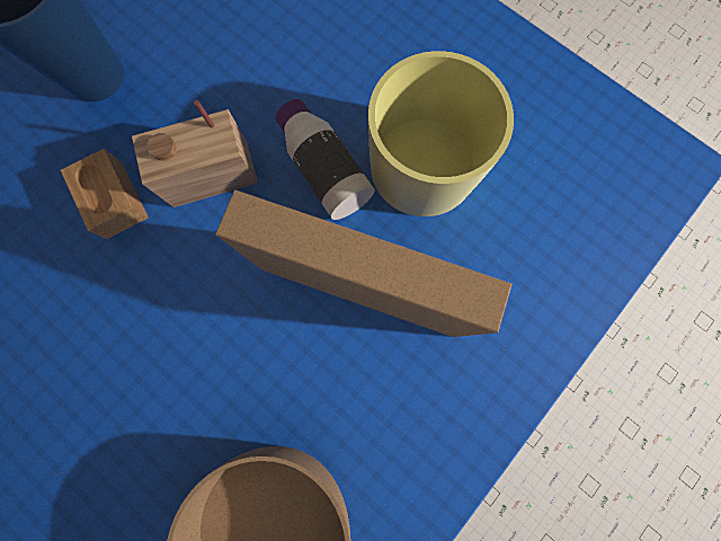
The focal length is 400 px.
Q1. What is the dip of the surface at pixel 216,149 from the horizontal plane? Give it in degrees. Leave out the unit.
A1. 0

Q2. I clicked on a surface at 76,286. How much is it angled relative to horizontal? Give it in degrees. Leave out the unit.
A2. 0

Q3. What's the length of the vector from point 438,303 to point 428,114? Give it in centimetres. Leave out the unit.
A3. 21

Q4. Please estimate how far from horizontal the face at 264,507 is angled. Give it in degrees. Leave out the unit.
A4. 0

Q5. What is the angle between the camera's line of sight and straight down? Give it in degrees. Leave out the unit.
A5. 11

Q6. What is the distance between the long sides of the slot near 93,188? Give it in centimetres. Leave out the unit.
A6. 2

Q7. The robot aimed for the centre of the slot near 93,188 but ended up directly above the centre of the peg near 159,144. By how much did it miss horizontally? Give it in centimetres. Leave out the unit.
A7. 8

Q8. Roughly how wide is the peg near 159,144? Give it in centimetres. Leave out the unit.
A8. 2

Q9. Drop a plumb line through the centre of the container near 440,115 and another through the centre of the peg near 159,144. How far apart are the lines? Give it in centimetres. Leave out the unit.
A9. 22

